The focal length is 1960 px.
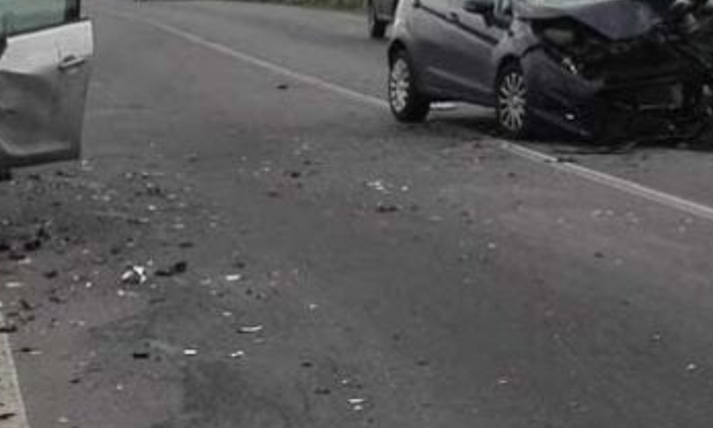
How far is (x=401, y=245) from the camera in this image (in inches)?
432

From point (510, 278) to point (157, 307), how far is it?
1.78 m

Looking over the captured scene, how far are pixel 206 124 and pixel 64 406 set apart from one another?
1062 centimetres

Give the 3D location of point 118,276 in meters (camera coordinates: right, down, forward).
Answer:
(-1.24, 0.32, 10.26)

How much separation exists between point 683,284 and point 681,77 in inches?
230

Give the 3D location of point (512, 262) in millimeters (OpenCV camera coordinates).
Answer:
(825, 255, 10326)

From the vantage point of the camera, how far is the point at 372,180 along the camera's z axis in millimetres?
13819

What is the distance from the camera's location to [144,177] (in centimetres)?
1419

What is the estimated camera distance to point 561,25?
15177mm

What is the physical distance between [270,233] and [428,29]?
6010 millimetres

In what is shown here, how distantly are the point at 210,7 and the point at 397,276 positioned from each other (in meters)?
37.8

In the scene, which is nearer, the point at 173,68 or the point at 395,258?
the point at 395,258

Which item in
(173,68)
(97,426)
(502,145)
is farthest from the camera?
(173,68)

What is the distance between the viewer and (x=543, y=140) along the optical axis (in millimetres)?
15703

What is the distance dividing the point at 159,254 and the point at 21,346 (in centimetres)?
235

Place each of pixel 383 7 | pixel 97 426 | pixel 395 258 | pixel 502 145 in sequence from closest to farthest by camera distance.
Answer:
pixel 97 426, pixel 395 258, pixel 502 145, pixel 383 7

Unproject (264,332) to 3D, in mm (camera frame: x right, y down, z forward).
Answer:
(-409, 523, 8745)

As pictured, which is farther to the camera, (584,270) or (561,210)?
(561,210)

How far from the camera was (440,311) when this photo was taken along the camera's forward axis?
357 inches

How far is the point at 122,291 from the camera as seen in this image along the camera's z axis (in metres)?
9.87

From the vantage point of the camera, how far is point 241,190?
13.5 meters

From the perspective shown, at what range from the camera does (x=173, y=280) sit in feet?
33.1
